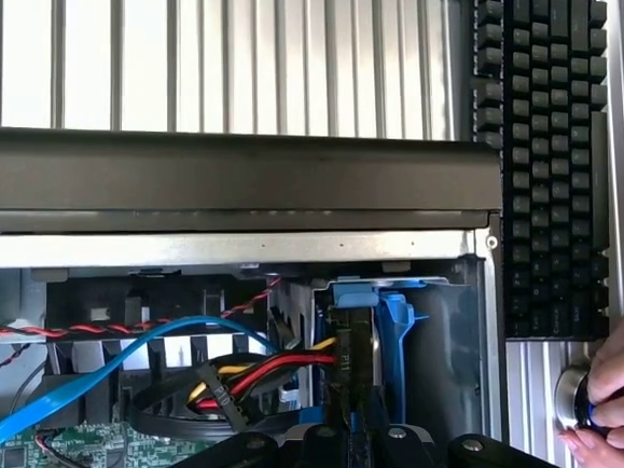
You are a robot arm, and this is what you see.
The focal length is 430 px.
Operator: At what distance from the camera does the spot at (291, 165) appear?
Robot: 0.154 meters.
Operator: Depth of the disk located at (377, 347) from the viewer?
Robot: The disk located at (377, 347) sits about 0.174 meters away.
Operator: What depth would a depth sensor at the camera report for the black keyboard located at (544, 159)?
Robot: The depth is 0.335 meters.
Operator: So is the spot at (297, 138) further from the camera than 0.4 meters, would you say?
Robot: no
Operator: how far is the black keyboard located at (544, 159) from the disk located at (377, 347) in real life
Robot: Roughly 0.250 meters.
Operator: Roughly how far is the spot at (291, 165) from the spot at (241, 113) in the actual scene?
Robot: I get 0.190 meters.
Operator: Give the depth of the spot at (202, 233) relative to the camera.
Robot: About 0.148 meters.
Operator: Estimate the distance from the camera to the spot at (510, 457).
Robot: Somewhere near 0.095 meters.
